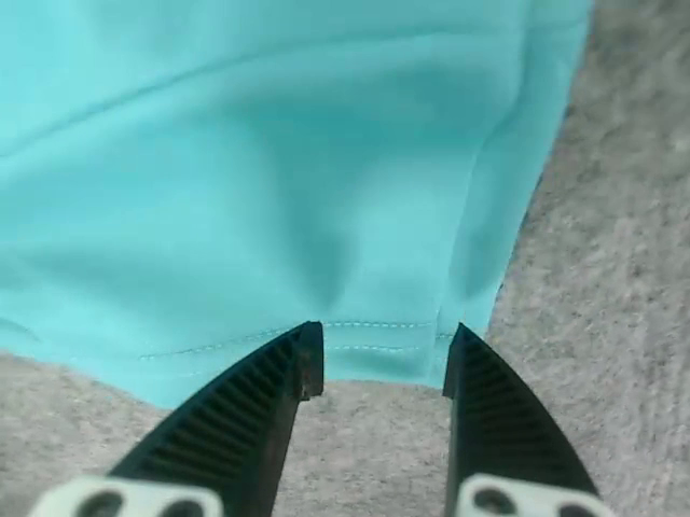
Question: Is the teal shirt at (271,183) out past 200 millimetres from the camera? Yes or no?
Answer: No.

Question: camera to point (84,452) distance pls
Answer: 168 millimetres.

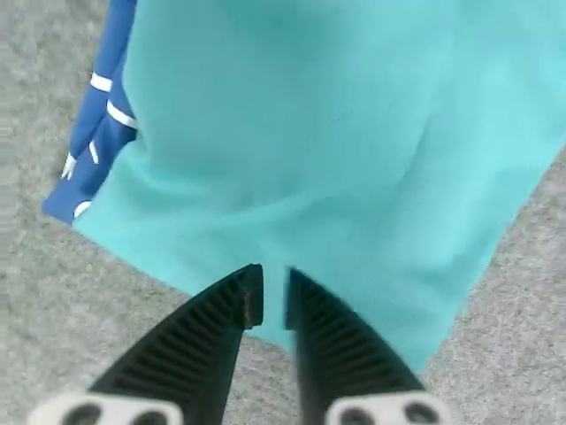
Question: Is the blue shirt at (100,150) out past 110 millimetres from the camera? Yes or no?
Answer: Yes.

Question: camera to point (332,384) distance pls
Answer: 85 millimetres.

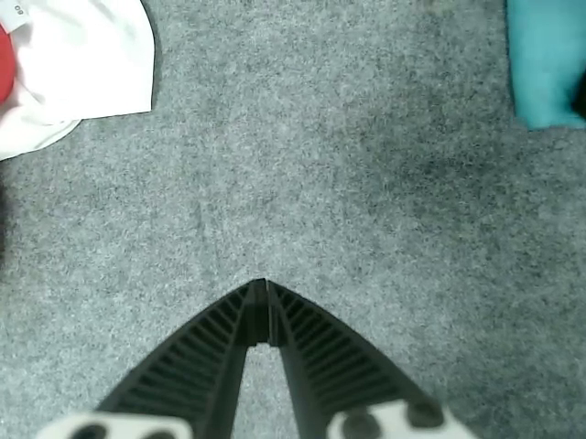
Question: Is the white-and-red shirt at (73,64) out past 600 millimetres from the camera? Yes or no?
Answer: No.

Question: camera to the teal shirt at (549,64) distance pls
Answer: 205 millimetres.

